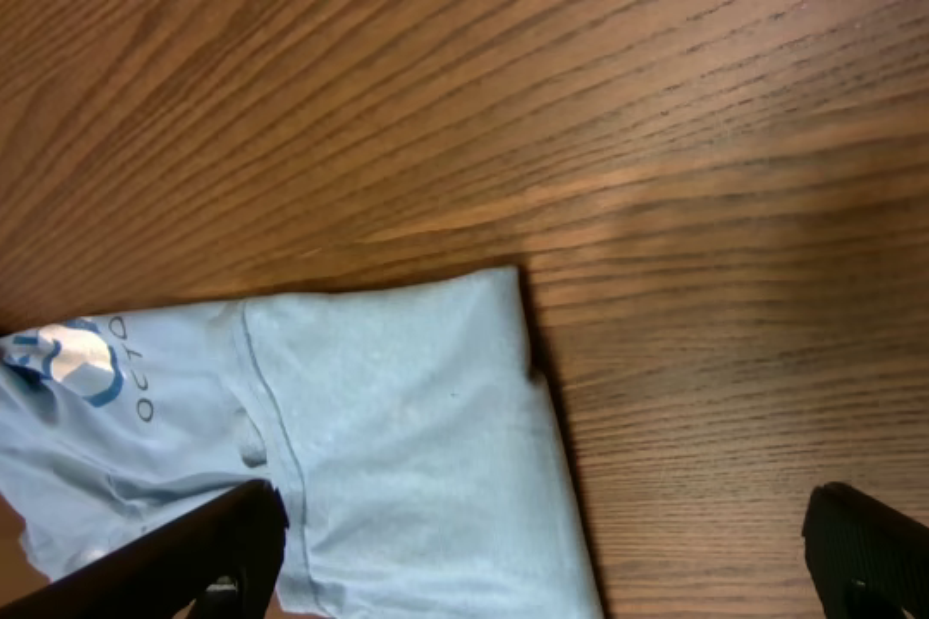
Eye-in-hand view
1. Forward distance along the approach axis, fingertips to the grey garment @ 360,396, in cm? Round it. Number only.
14
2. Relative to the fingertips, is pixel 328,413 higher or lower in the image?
higher
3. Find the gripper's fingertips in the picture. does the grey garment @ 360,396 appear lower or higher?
higher
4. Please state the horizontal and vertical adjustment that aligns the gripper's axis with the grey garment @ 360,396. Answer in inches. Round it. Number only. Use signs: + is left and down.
[3, 3]
